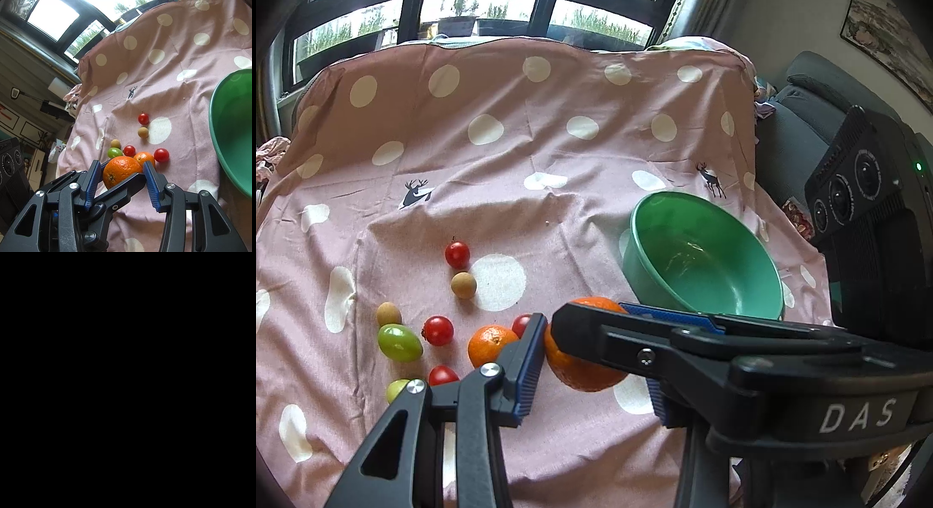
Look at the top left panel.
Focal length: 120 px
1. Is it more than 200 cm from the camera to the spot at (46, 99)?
No
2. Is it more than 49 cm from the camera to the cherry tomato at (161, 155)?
No
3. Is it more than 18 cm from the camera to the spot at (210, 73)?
Yes
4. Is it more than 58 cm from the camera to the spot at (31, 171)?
Yes
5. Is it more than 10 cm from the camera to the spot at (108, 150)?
Yes
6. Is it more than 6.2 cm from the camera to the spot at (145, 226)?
Yes
